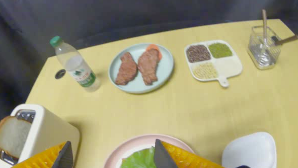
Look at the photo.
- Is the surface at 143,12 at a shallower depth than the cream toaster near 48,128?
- no
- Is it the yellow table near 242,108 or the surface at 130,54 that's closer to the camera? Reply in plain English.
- Out of the yellow table near 242,108 and the surface at 130,54, closest to the camera is the yellow table near 242,108.
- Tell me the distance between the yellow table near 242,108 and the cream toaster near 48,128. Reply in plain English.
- In the real scene, the yellow table near 242,108 and the cream toaster near 48,128 are separated by 0.467 m, point to point.
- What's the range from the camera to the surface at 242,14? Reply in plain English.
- The surface at 242,14 has a depth from the camera of 0.625 m.
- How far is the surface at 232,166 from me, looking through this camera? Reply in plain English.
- The camera sees the surface at 232,166 at a depth of 0.289 m.
